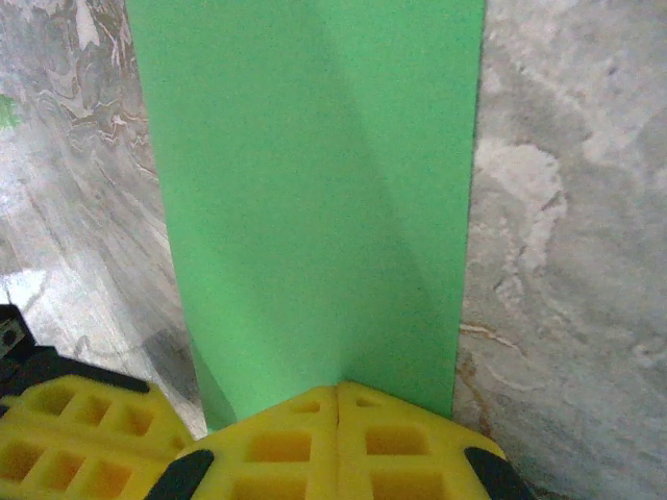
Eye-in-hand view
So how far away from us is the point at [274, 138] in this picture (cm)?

Around 8.8 cm.

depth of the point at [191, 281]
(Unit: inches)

Around 5.4 in.

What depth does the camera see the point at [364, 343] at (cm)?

Around 8.4 cm.

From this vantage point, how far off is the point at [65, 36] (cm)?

Around 16.6 cm.

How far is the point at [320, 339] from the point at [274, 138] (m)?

Around 0.046 m.

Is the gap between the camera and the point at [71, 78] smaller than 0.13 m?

No.

